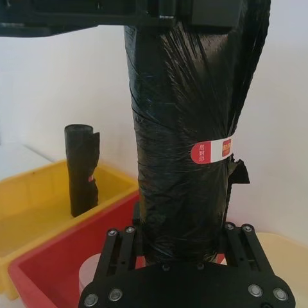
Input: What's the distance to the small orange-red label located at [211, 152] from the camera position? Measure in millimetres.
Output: The camera is 115 millimetres from the small orange-red label located at [211, 152].
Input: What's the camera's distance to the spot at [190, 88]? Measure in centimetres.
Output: The depth is 10.0 centimetres.
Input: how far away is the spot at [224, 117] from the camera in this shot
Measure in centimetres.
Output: The camera is 11.0 centimetres from the spot at [224, 117].
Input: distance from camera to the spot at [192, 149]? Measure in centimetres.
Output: I'd say 11.2 centimetres.
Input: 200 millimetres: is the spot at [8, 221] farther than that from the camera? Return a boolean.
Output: True
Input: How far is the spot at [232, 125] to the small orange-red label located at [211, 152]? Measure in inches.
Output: Just about 0.6 inches.
